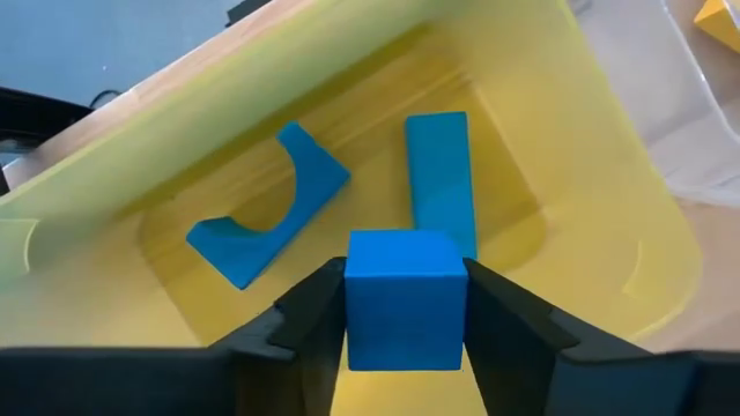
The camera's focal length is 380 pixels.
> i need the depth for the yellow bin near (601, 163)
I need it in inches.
Approximately 4.7 in.
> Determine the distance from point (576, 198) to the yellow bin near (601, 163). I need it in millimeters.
Approximately 52 mm.
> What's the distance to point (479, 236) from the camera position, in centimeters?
Approximately 16.9 cm.
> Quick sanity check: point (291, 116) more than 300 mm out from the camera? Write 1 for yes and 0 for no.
0
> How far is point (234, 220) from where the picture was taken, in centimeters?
Approximately 16.6 cm.
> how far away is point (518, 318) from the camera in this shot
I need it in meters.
Approximately 0.070 m.
